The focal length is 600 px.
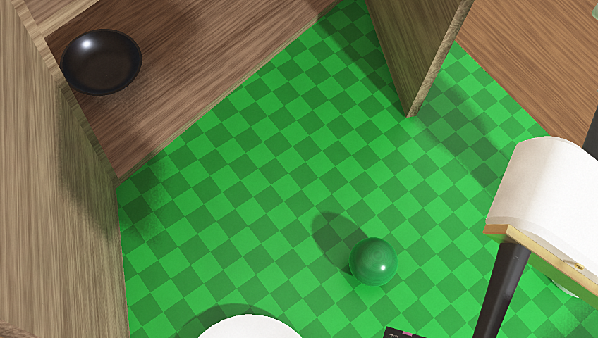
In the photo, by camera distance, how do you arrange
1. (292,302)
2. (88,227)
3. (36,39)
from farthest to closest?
1. (292,302)
2. (88,227)
3. (36,39)

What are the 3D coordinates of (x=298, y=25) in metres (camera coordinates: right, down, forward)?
(0.000, -0.191, 0.790)

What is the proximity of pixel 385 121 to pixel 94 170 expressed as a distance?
36.1 centimetres

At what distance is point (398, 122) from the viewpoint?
757mm

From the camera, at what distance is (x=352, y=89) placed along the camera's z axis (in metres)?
0.773

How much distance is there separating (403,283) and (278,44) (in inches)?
13.48

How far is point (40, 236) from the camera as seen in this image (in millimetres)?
374

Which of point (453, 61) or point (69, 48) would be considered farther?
point (453, 61)

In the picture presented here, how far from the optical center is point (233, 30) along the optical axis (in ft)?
2.558

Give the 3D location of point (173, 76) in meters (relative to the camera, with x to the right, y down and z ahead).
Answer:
(-0.157, -0.116, 0.745)

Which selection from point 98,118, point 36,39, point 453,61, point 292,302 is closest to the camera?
point 36,39

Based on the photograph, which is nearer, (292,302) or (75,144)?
(75,144)

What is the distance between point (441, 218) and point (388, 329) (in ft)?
1.092

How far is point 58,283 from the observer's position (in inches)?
15.58

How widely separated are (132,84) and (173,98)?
5.6cm

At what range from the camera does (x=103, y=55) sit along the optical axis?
2.447 feet

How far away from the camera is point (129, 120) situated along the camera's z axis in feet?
2.348

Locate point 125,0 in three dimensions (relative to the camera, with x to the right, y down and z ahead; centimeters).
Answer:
(-23.0, -22.4, 78.8)

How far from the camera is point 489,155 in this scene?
2.450 ft

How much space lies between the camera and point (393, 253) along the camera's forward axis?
0.639m

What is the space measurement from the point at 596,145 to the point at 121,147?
0.519 m

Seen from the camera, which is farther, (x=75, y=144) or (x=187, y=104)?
(x=187, y=104)

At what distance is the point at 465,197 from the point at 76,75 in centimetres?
49.6
